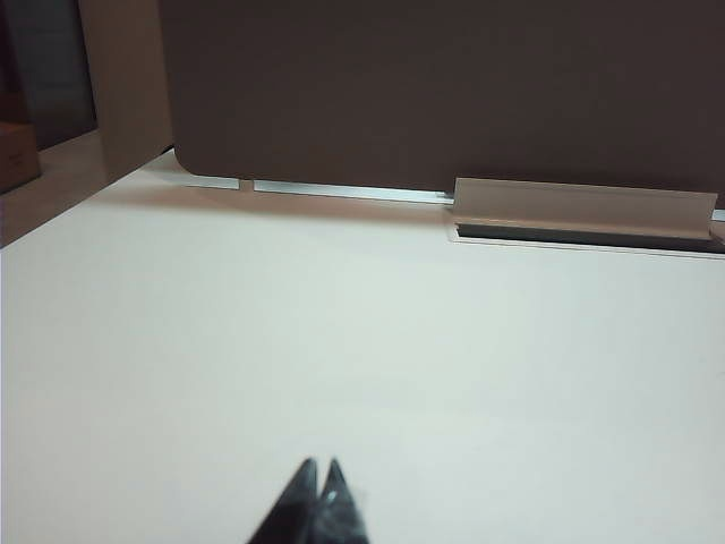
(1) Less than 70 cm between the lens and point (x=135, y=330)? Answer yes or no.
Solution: yes
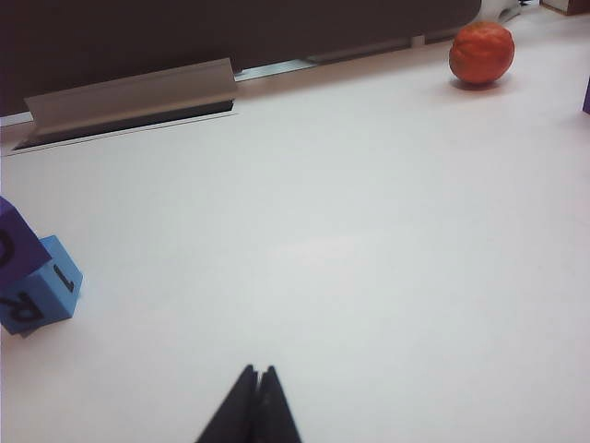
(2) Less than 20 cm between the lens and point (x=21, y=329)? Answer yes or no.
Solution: no
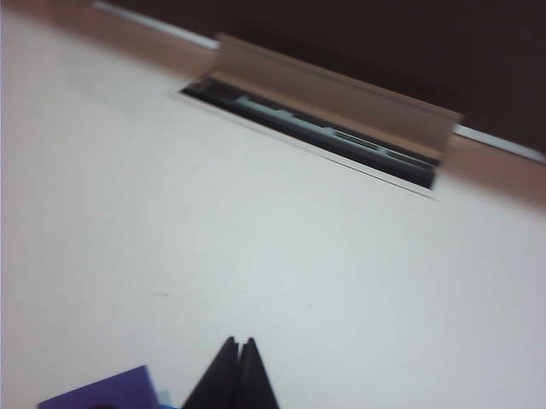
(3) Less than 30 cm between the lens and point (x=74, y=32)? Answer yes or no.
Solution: no
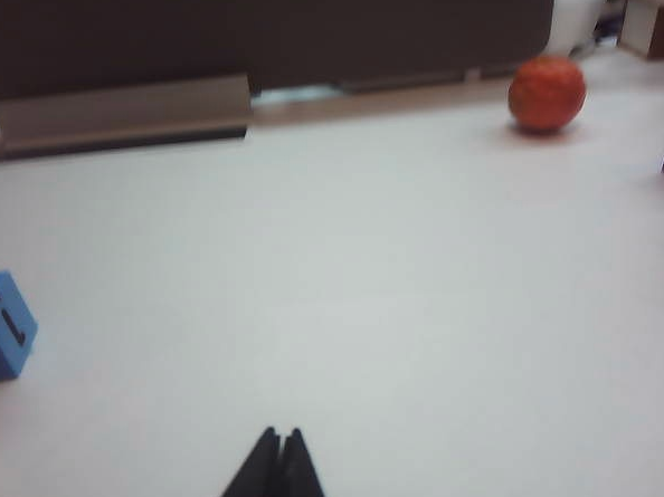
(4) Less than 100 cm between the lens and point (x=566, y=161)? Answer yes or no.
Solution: yes
